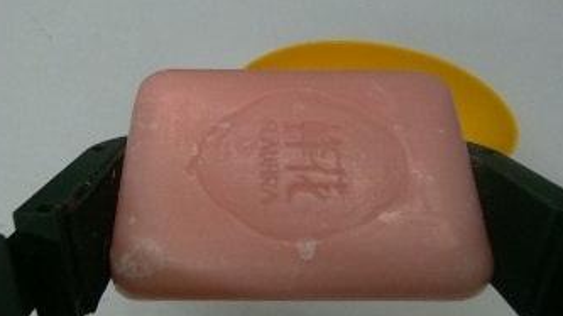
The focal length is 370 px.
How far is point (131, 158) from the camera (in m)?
0.081
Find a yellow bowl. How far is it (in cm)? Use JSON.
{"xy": [487, 119], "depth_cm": 16.4}
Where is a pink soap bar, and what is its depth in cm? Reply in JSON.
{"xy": [298, 190], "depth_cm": 7.5}
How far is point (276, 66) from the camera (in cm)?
19.0
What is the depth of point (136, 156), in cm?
8.0
